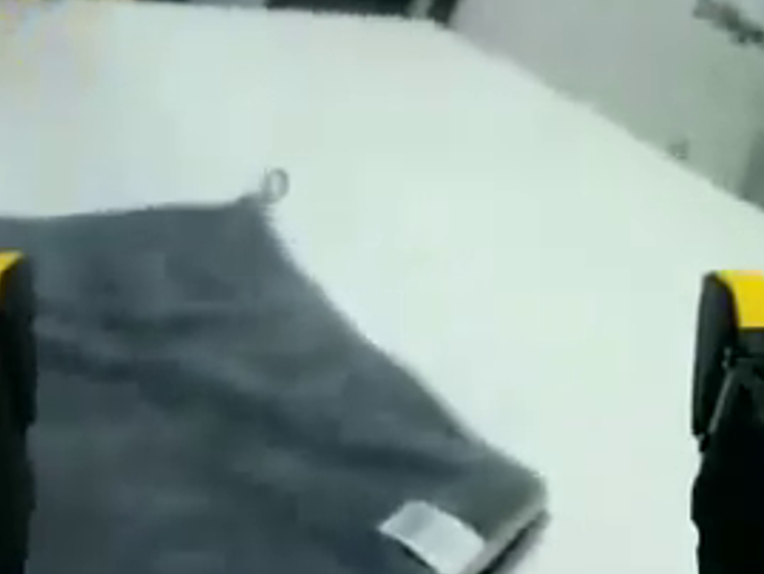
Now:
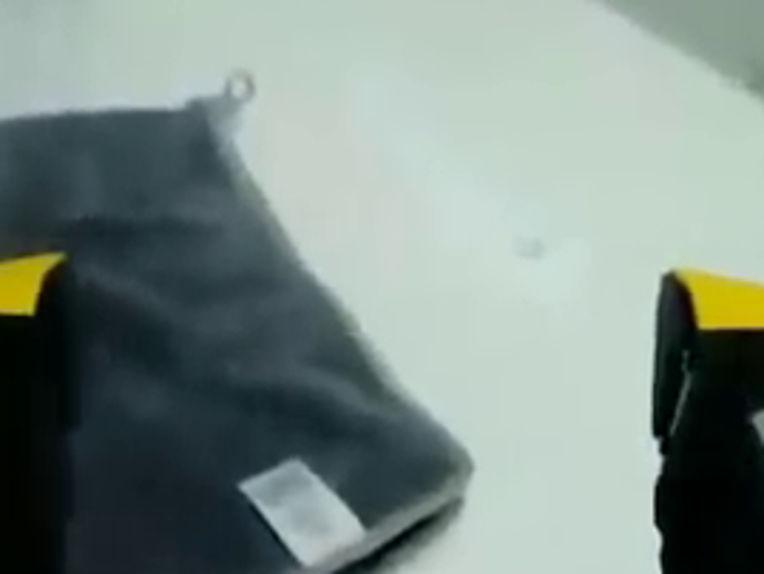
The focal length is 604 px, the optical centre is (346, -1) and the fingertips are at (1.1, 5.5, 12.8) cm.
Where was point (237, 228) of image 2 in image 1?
[303, 310]
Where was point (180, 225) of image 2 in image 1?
[257, 311]
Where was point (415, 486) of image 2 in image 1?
[513, 504]
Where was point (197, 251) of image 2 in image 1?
[277, 333]
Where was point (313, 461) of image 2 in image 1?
[430, 498]
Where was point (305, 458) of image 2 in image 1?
[422, 497]
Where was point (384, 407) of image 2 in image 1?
[470, 449]
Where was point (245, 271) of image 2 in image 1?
[321, 346]
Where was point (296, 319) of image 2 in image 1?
[377, 384]
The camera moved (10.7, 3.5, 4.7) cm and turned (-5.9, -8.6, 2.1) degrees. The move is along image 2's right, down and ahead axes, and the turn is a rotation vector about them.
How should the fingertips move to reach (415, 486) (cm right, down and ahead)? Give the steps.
Match in image 1: (513, 504)
Lens distortion: too large to triangulate
Estimated depth ≈ 19.9 cm
Right of the camera ≈ 3.0 cm
Down from the camera ≈ 21.3 cm
From the fingertips = (right, down, depth) - fingertips = (3.0, 21.3, 19.9) - (1.1, 5.5, 12.8) = (1.9, 15.8, 7.1) cm
Between the fingers? no
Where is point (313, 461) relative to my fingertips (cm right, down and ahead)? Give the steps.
Match in image 1: (430, 498)
Lens distortion: too large to triangulate
Estimated depth ≈ 21.1 cm
Right of the camera ≈ -1.4 cm
Down from the camera ≈ 20.6 cm
From the fingertips = (right, down, depth) - fingertips = (-1.4, 20.6, 21.1) - (1.1, 5.5, 12.8) = (-2.5, 15.1, 8.3) cm
Between the fingers? no
